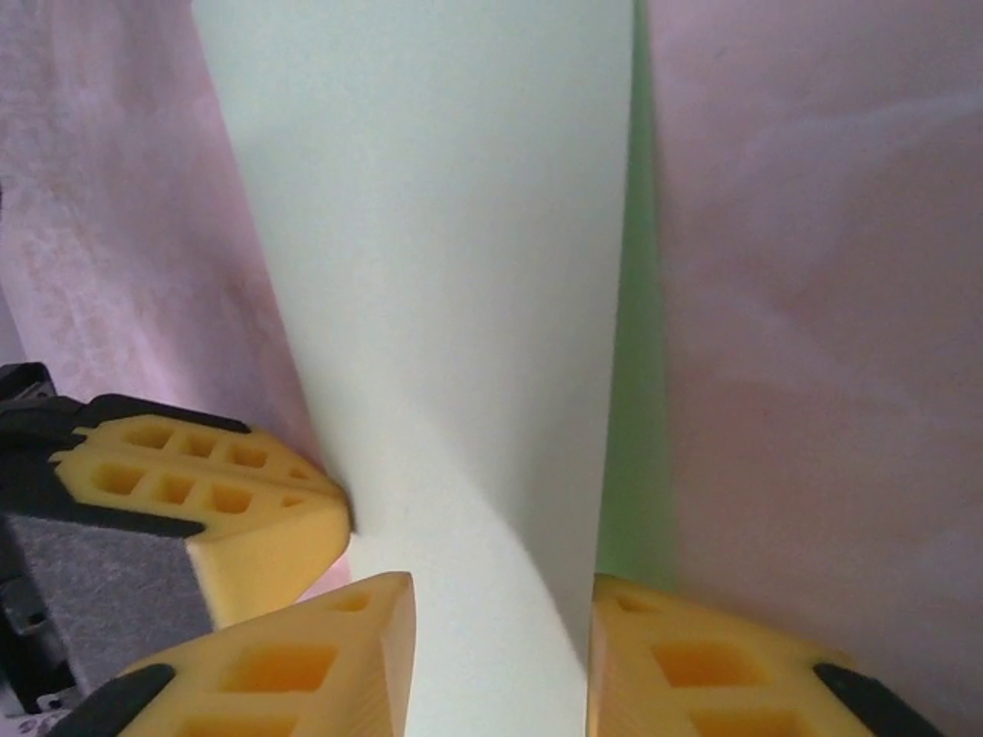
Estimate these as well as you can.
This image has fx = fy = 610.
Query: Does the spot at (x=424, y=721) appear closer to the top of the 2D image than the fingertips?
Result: No.
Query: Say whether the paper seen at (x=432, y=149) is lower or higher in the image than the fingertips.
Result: In the image, the paper seen at (x=432, y=149) appears higher than the fingertips.
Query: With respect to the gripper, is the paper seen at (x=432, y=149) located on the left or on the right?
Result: Left, judging by the image.
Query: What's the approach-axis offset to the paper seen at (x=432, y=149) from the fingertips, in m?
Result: The paper seen at (x=432, y=149) is 0.035 m ahead.
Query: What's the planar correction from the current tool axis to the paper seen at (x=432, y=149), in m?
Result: The gripper should go 0.010 m left and 0.063 m up.
